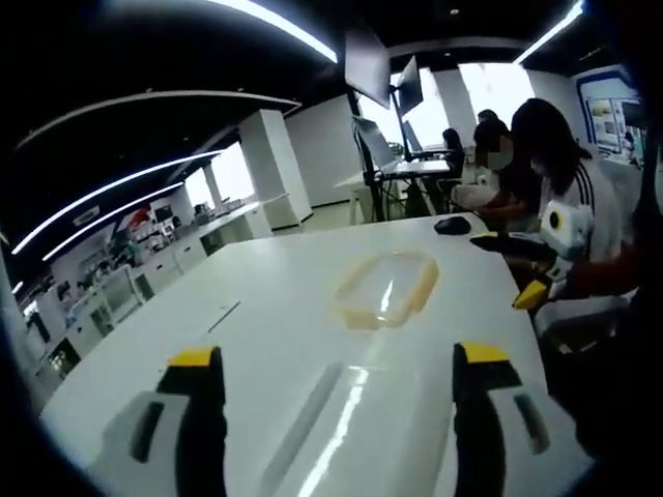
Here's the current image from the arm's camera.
Q: Tell me the distance from the camera to the point at <370, 421>. [cm] Round it. Format: JSON
A: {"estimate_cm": 17}
Q: am i right that the point at <470, 104> is further from camera than the point at <332, 107>
Format: JSON
A: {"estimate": false}
Q: When you look at this picture and think about how far things are from the camera, which would you say is nearer, the point at <338, 325> or the point at <368, 250>? Format: JSON
A: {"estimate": "point at <338, 325>"}
Q: How much distance lies between the point at <368, 250> and the point at <470, 104>, point to point? [cm] Round it. Format: JSON
A: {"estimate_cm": 488}
Q: Find the distance between the point at <332, 107> and the point at <370, 421>. [cm] Round it. Format: JSON
A: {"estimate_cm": 526}
Q: What's the camera's distance to the point at <348, 137>? [cm] Round it. Format: JSON
A: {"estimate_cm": 439}
Q: More than 250 centimetres between the camera and the point at <448, 94>? Format: JSON
A: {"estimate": true}
